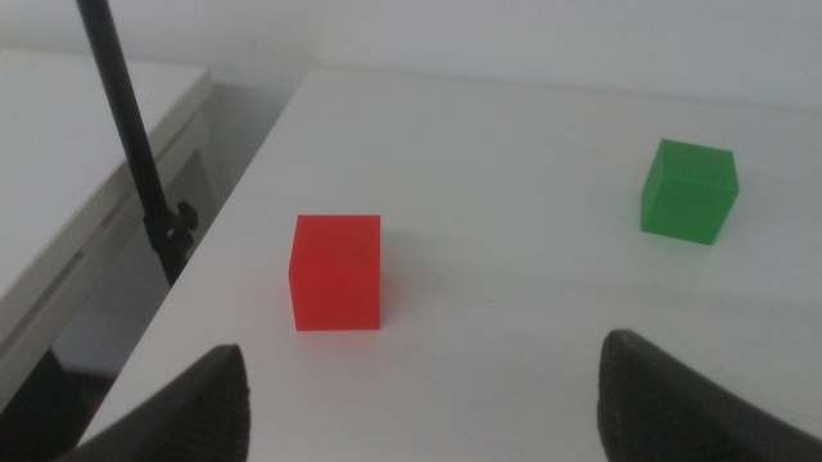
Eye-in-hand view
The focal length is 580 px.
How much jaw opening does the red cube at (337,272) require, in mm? 50
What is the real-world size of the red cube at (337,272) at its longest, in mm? 70
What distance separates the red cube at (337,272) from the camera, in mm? 318
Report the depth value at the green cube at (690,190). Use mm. 401
